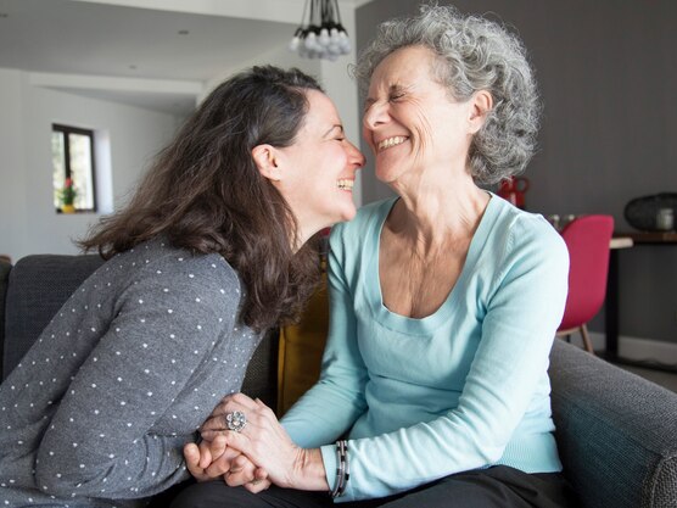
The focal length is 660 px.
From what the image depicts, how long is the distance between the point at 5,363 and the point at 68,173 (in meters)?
9.54

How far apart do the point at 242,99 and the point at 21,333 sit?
81 centimetres

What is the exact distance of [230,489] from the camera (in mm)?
1124

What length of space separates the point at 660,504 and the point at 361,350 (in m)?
0.60

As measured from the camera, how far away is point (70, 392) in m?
0.98

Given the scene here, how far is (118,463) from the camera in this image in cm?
103

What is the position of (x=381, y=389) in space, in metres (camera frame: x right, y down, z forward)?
(0.09, 0.27, 1.32)

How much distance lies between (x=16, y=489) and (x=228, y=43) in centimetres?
763

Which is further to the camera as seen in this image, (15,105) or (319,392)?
(15,105)

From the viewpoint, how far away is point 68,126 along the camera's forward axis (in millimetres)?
10153

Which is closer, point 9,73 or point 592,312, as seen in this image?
point 592,312

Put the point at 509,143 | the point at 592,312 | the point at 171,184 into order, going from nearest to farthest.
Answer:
the point at 171,184 < the point at 509,143 < the point at 592,312

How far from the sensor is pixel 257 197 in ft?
3.82

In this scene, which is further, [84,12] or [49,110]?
[49,110]

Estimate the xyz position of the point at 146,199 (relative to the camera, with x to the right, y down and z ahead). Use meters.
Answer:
(-0.35, -0.10, 1.21)

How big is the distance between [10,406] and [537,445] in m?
0.93

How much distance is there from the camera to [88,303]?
1.07 metres

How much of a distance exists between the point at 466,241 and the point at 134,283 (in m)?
0.65

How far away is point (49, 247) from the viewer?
957 cm

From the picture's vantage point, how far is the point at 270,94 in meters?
1.24

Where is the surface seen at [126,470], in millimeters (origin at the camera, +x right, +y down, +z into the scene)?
(-337, 344, 1040)

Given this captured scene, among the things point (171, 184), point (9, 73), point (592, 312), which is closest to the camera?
point (171, 184)

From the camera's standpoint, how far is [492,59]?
1.33 meters
